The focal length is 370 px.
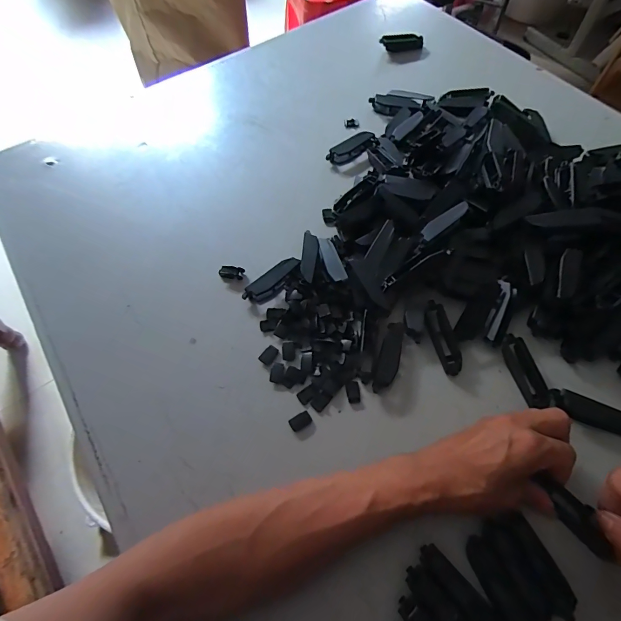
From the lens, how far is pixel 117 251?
45.4 centimetres

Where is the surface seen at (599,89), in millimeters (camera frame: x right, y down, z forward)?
(1082, -829, 1393)

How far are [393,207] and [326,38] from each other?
39.6cm

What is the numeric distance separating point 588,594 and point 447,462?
0.142 meters

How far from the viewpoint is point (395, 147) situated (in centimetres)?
49.8

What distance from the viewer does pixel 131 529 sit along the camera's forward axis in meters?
0.320

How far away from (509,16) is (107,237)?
1972 mm

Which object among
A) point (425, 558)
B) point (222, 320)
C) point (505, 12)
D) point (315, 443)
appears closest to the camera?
point (425, 558)

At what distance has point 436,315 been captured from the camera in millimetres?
383

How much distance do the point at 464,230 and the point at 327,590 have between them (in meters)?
0.358

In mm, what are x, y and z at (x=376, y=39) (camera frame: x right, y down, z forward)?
(108, -444, 609)

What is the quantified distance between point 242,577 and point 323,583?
6.7 cm

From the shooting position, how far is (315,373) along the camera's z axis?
1.206 feet

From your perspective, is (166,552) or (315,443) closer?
(166,552)

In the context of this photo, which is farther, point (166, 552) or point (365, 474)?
point (365, 474)

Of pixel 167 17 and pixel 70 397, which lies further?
pixel 167 17

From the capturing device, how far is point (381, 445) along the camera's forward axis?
0.334 metres

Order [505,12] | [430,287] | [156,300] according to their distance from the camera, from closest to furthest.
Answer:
1. [430,287]
2. [156,300]
3. [505,12]

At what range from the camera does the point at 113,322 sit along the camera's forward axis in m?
0.412

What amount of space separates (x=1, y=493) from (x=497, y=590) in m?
0.688

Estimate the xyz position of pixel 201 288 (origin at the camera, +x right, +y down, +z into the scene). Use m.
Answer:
(-0.142, -0.029, 0.484)

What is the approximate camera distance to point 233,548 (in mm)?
257

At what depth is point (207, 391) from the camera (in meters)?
0.374
